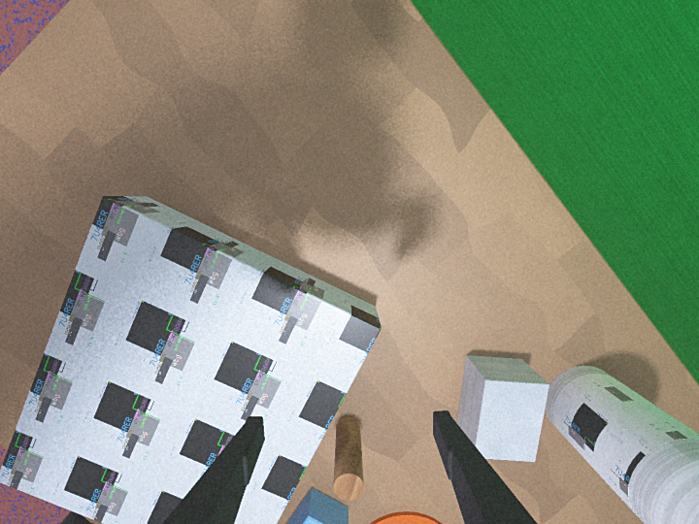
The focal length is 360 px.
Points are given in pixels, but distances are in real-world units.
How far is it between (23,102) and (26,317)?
177 millimetres

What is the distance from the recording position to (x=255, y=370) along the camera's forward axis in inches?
10.20

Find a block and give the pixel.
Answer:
(502,407)

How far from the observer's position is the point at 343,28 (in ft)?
0.889

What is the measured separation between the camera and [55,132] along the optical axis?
0.927ft

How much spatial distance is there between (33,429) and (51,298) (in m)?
0.104

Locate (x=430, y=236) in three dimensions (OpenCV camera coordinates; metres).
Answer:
(0.068, -0.022, 0.299)

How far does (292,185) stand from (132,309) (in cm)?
14.8

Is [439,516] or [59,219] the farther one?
[439,516]

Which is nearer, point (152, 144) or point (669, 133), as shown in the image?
point (152, 144)

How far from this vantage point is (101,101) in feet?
0.915

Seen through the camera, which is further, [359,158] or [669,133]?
[669,133]

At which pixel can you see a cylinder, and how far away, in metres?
(348, 460), 0.272 metres

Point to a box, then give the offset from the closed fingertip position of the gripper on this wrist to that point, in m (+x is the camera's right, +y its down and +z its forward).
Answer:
[182, 369], offset (-0.121, 0.016, 0.125)

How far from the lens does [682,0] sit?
1.149 ft

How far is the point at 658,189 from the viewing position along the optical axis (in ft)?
1.812

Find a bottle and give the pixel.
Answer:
[629,443]

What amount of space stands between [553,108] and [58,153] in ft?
2.300

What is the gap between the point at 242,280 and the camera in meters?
0.248

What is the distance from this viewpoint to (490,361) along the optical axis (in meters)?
0.307

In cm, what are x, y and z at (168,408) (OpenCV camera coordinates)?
(-13.4, 10.8, 26.4)
